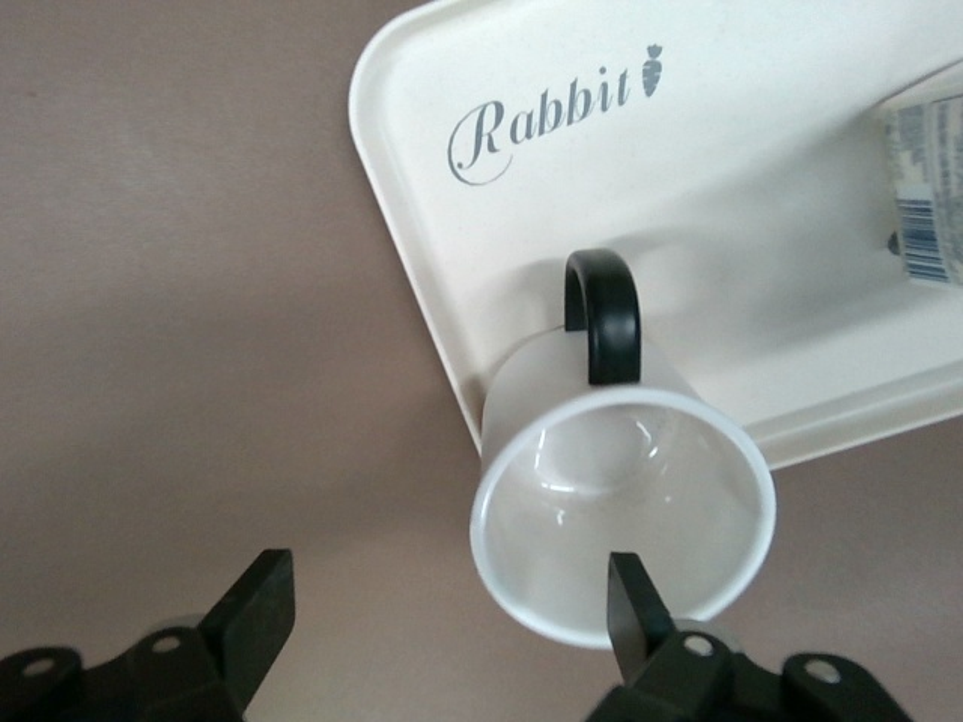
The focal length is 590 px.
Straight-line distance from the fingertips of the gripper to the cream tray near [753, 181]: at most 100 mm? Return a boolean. False
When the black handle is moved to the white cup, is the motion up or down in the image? Down
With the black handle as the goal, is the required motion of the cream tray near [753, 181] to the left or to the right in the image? Left
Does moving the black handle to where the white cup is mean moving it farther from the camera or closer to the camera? Farther
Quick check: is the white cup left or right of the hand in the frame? Right
